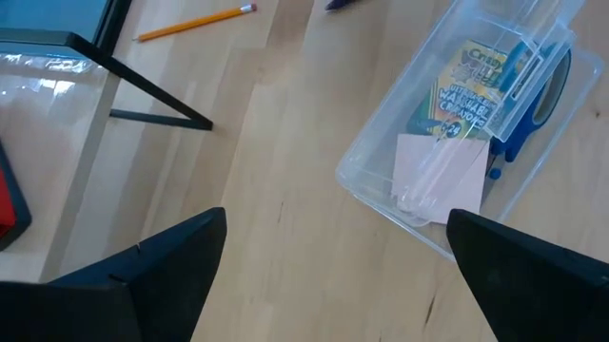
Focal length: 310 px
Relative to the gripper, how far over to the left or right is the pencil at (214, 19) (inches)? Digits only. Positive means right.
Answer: -5.4
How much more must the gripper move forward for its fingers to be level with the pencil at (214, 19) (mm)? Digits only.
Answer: 362
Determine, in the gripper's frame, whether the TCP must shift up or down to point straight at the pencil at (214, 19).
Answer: up
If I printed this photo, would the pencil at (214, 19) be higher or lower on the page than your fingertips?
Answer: higher
